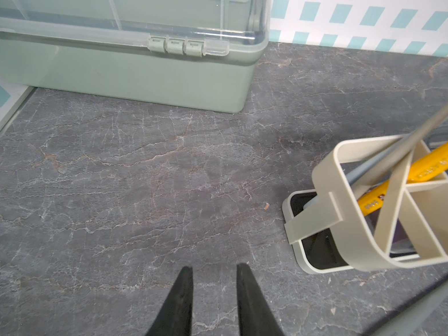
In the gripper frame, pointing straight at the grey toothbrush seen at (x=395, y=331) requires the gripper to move down.
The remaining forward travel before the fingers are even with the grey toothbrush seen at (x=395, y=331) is 0.032 metres.
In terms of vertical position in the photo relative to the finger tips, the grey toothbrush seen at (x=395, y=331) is further down.
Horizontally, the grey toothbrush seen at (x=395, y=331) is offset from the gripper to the right.
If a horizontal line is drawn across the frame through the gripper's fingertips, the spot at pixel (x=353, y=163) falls above it.
